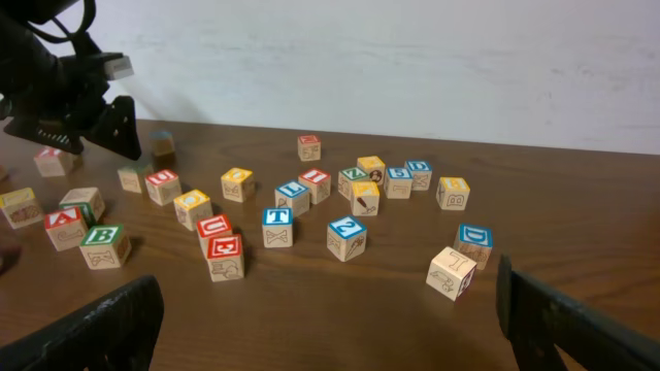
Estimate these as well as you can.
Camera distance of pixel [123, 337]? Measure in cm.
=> 7.5 cm.
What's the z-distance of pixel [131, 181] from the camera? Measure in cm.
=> 42.9 cm.
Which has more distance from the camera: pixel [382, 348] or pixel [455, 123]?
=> Pixel [455, 123].
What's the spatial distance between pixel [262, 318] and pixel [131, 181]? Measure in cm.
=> 27.4 cm.
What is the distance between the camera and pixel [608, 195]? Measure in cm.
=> 46.2 cm.
